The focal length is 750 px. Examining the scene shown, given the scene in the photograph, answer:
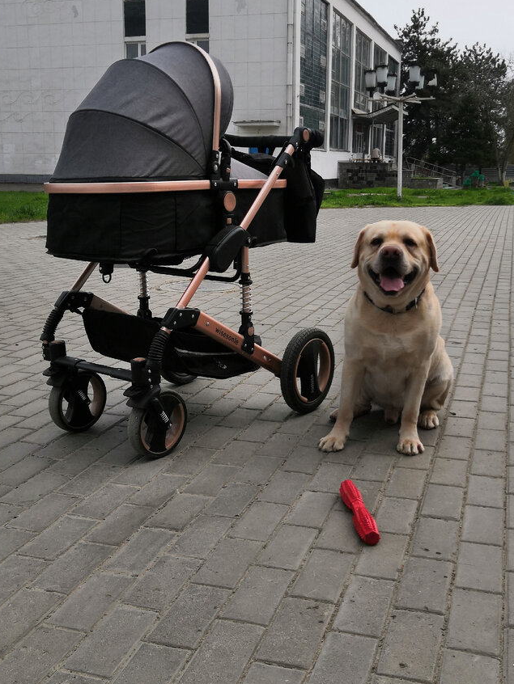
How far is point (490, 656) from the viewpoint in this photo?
2502mm

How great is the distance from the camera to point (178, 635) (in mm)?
2664

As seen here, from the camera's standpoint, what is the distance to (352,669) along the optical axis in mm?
2466

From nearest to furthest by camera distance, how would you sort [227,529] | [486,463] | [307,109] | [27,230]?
[227,529], [486,463], [27,230], [307,109]

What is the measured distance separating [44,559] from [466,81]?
5805cm

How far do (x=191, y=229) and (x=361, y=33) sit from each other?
4651cm

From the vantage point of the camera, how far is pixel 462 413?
16.2 ft

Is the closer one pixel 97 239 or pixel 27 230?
pixel 97 239

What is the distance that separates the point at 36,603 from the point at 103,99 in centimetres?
251

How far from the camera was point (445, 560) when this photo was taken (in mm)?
3114

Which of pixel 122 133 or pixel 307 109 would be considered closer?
pixel 122 133

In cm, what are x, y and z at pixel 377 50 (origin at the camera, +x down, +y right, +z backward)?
(-2073, 856, -5213)

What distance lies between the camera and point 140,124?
12.6 ft

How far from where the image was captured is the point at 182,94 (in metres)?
4.01

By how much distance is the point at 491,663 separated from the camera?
247 centimetres

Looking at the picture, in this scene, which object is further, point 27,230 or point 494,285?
point 27,230

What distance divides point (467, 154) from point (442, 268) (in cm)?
4741

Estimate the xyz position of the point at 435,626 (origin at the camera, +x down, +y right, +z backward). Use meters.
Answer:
(1.02, 0.64, -2.68)

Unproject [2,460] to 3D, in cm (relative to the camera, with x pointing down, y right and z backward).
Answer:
(66, -141, -425)

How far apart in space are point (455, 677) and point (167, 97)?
305 centimetres

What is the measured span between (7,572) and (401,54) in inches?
2601

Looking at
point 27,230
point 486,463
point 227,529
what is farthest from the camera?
point 27,230

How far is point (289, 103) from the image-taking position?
32.6 m
